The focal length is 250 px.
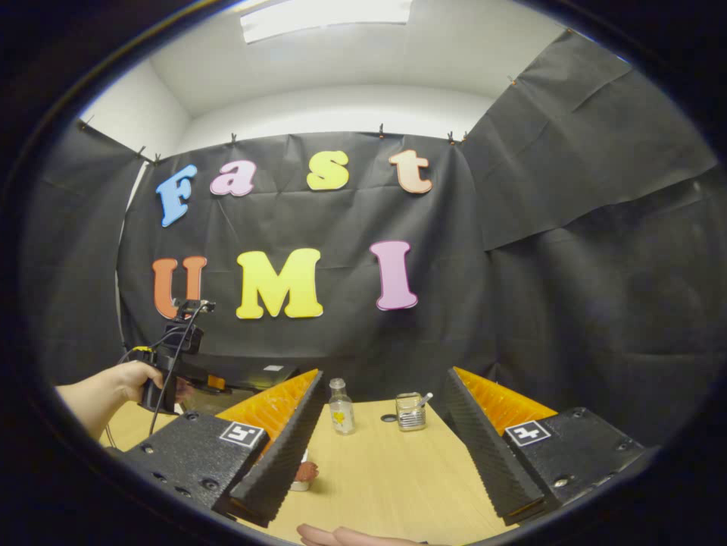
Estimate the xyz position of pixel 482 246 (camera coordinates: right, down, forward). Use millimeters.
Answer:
(557, -147, 1037)

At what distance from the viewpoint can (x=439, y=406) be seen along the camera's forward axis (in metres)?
0.89

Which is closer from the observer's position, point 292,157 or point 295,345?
point 295,345

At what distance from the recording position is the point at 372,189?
1.08 meters

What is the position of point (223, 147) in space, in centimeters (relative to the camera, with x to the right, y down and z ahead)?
(-81.2, -80.5, 103.7)

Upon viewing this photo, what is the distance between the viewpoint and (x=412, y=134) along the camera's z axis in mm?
1203

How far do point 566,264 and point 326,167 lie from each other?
3.693 ft

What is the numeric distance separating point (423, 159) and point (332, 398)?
1.27 metres

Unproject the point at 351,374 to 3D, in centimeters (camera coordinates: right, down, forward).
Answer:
(-5.6, 46.2, 89.6)

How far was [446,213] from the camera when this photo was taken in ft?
3.54

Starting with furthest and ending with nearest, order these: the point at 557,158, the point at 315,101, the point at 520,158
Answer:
the point at 315,101 → the point at 520,158 → the point at 557,158

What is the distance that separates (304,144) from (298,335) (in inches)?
42.24

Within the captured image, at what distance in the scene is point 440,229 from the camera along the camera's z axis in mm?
1063

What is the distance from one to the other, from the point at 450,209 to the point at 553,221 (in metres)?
0.54

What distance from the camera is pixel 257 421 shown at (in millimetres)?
81

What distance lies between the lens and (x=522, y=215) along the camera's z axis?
2.535 ft

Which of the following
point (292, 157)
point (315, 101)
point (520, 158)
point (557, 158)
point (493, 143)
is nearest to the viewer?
point (557, 158)

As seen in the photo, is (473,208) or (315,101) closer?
(473,208)

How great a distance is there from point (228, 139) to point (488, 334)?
195.0 centimetres

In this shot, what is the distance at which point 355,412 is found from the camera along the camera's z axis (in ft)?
2.31

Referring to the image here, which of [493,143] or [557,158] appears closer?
[557,158]

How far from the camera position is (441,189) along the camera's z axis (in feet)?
3.54

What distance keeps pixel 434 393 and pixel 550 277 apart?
2.340 feet
